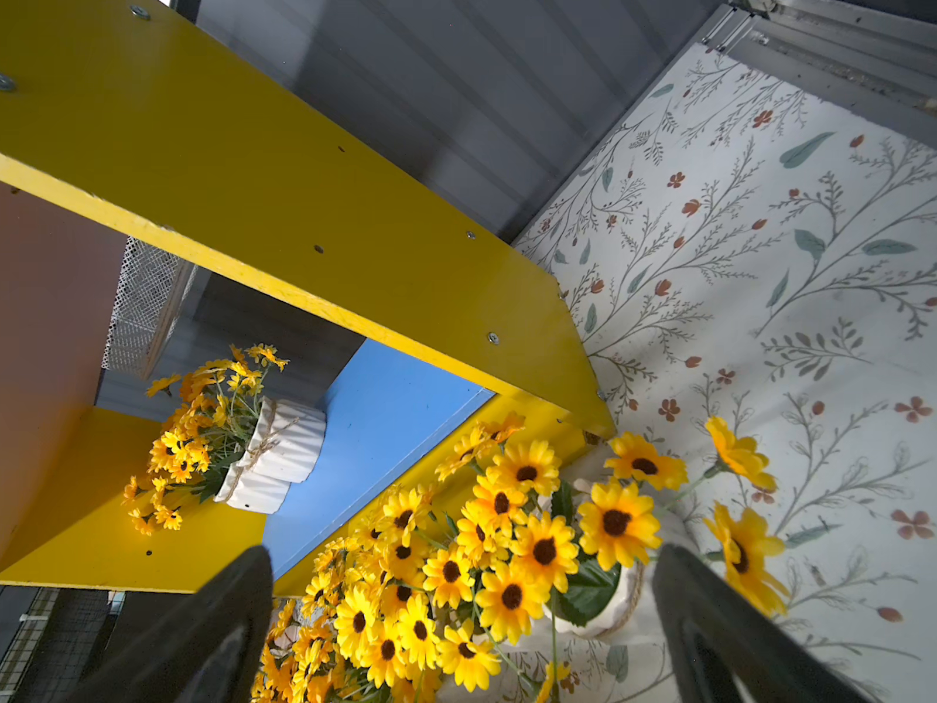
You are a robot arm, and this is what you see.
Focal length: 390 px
Query: If you had to nudge the sunflower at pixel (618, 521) out of the gripper's reach, which direction, left or right, in the camera frame would you nudge it?
Options: right | left
Result: right
Query: If the sunflower must leave the photo by the nearest side, which way does it travel, right or left?
Options: right | left
Result: right
